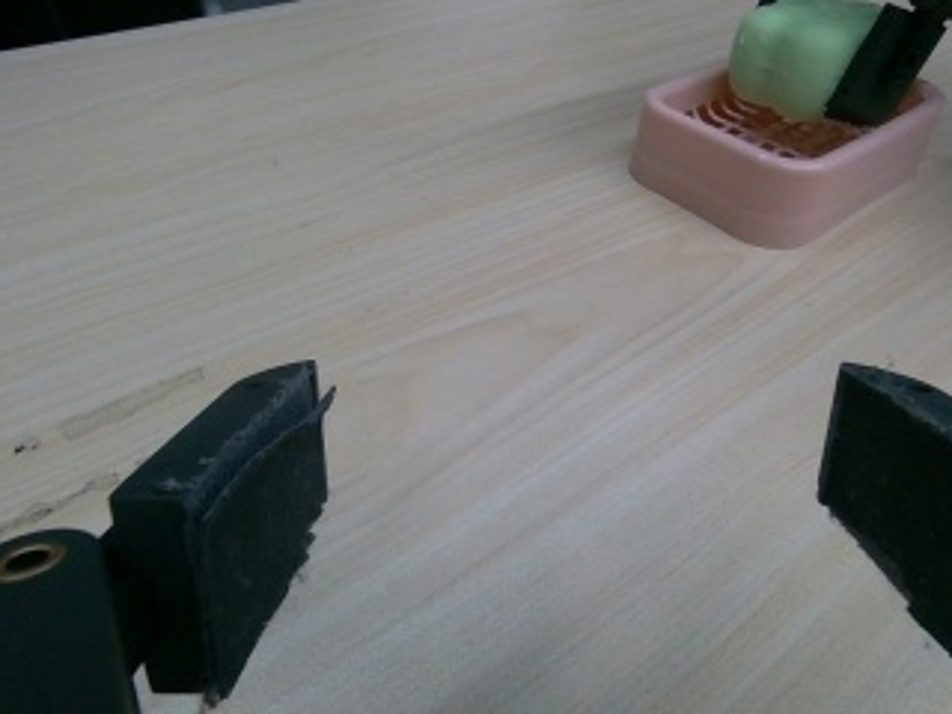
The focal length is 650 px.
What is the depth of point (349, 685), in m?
0.137
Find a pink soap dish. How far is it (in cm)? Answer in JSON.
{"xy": [774, 177], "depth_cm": 23.4}
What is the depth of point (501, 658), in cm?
14.1
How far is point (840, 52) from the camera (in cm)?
24.1
